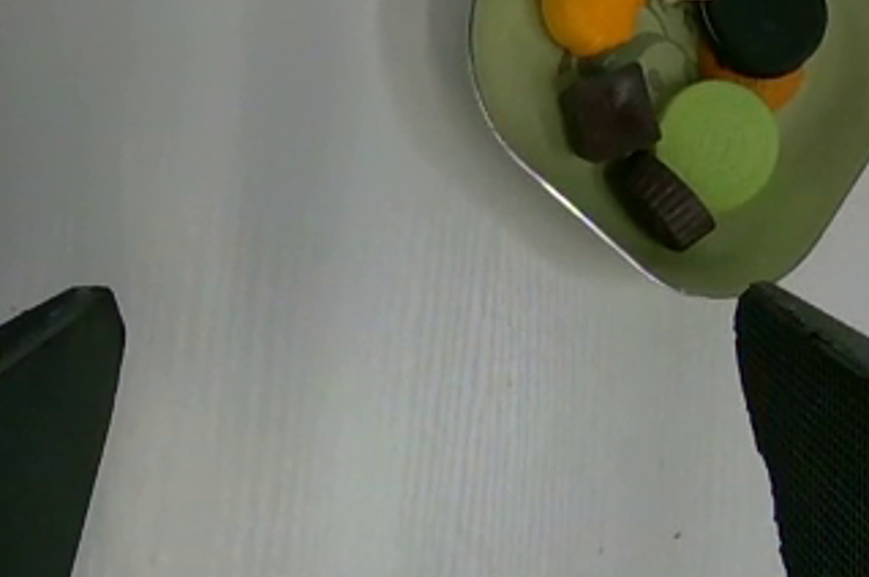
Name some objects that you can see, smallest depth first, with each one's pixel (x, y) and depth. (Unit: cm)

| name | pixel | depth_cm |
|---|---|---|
| dark brown cube | [611, 115] | 33.5 |
| dark brown cube | [641, 183] | 33.9 |
| light green round disc | [720, 140] | 35.1 |
| orange round disc | [777, 93] | 36.6 |

